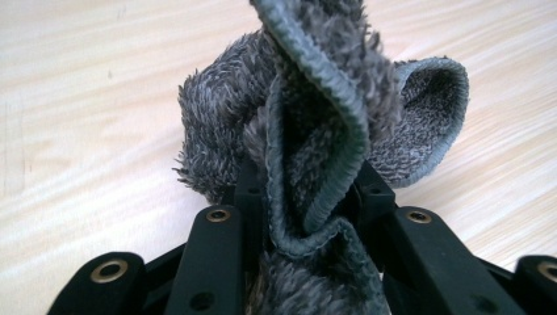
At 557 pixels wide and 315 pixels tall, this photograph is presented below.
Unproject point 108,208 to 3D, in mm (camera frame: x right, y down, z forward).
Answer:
(-88, 26, 146)

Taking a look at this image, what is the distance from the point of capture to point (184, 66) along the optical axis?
206 mm

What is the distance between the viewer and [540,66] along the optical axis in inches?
8.14

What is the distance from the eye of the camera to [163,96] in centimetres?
19.0

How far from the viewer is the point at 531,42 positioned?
222 mm

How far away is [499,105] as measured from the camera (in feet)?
0.608

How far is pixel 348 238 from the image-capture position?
0.079 meters

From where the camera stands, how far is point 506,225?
0.141m

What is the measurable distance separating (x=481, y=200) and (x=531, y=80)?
4.51 inches

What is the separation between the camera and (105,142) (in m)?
0.169

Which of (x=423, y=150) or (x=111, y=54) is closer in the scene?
(x=423, y=150)

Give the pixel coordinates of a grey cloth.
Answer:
(315, 125)

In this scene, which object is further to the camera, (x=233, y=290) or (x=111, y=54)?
(x=111, y=54)

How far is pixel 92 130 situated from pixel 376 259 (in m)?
0.176

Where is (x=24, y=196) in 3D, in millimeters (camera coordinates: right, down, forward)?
(-135, 20, 150)

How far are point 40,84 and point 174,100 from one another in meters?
0.097

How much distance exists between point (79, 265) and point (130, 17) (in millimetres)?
205

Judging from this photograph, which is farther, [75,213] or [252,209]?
[75,213]
